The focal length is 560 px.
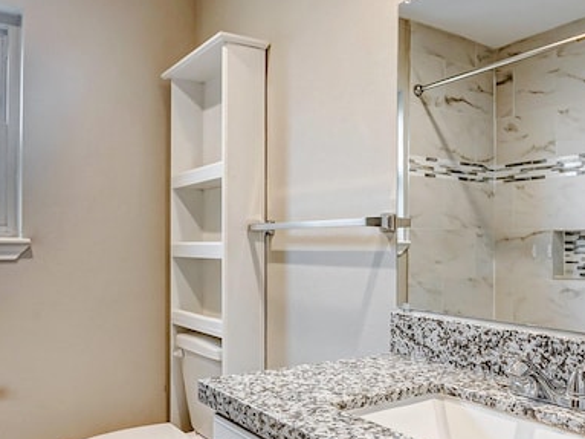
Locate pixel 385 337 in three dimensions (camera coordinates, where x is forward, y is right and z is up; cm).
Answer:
(148, 25, -32)

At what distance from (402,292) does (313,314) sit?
407mm

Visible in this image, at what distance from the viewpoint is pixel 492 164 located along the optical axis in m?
1.22

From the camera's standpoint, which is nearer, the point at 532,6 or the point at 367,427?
the point at 367,427

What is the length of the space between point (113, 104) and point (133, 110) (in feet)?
0.27

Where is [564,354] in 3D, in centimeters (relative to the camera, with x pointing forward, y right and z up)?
(102, 52, -25)

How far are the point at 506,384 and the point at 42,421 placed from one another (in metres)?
1.82

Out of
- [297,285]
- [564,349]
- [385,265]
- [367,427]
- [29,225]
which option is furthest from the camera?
[29,225]

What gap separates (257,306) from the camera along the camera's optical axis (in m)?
1.96

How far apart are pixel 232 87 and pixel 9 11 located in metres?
0.96

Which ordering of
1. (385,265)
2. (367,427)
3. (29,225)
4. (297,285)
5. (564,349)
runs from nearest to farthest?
1. (367,427)
2. (564,349)
3. (385,265)
4. (297,285)
5. (29,225)

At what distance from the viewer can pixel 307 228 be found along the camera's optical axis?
5.72ft

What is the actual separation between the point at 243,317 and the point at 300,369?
0.75m

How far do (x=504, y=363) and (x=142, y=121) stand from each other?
1.84m

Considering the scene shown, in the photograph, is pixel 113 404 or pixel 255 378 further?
pixel 113 404

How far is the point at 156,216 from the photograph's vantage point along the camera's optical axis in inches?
96.3

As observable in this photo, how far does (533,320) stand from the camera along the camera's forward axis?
1108 mm

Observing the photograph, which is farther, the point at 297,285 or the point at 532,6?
the point at 297,285

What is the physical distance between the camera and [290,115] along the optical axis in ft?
6.25

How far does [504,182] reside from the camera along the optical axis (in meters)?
1.20

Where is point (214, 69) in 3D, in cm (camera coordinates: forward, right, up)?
(225, -31, 59)

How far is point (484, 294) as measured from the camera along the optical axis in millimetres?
1211

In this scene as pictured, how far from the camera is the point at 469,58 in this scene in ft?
4.26
